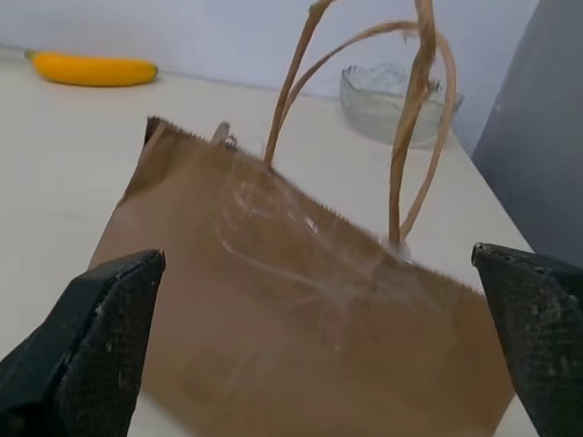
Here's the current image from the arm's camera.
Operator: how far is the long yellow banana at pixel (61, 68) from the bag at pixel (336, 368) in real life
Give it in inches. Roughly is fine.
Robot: ~22 inches
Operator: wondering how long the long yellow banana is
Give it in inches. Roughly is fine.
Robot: It's about 6 inches long.
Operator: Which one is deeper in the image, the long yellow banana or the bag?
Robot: The long yellow banana is further away.
